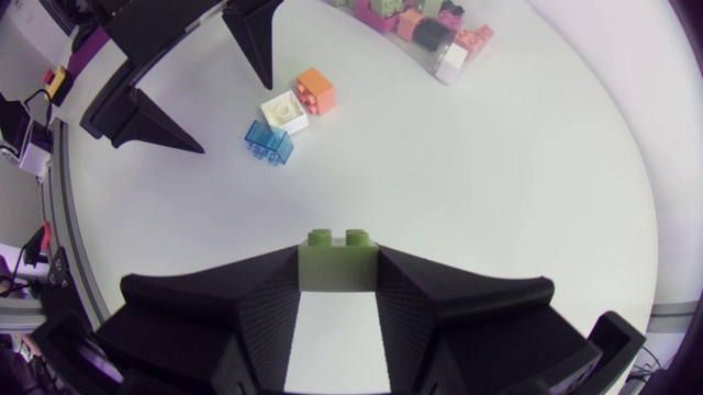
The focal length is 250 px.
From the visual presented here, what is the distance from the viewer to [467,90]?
23.8 centimetres

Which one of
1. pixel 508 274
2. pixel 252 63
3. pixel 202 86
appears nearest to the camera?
pixel 252 63

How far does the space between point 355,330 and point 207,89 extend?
286mm

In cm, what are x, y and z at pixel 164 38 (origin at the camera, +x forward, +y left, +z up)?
(6.6, 6.9, 5.7)

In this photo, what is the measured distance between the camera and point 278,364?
63 millimetres

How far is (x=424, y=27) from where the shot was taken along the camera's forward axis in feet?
0.65

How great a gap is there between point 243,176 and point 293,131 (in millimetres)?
61

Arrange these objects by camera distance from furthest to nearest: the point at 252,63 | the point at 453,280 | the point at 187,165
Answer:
the point at 187,165
the point at 252,63
the point at 453,280

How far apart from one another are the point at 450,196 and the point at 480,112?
10.6 cm

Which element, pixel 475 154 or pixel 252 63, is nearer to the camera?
pixel 252 63

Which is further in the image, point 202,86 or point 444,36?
point 202,86

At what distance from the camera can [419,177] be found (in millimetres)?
212

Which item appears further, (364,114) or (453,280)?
(364,114)

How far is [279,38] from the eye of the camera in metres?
0.26

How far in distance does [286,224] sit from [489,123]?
0.746ft

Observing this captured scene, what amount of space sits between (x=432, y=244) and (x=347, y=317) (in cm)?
9.3

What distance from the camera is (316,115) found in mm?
227

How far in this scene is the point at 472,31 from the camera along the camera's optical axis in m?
0.16

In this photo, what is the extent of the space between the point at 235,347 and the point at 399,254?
6.3 cm

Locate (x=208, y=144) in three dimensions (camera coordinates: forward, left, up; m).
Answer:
(0.221, 0.132, 0.041)

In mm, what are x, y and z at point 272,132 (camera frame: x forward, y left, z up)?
(190, 55, 42)

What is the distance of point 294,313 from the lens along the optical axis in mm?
87

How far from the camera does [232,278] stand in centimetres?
5.3
